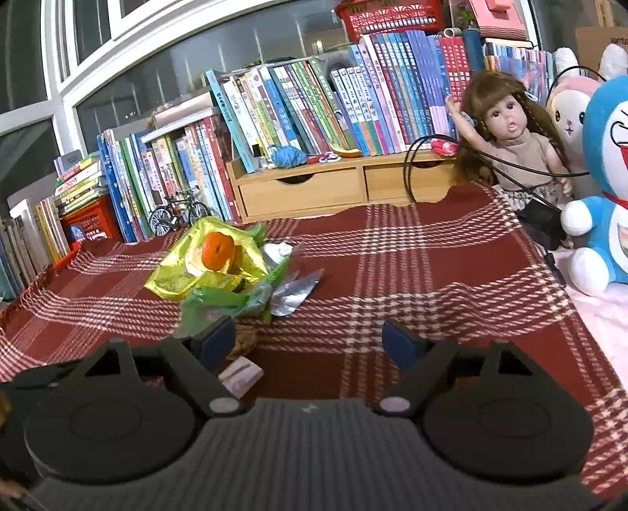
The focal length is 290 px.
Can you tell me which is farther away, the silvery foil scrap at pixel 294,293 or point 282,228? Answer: point 282,228
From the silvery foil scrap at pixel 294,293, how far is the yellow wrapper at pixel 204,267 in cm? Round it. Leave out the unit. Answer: 11
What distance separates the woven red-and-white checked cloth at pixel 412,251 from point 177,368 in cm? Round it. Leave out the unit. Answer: 32
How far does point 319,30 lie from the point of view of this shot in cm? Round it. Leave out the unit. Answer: 61
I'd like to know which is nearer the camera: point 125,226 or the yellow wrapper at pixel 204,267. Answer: yellow wrapper at pixel 204,267
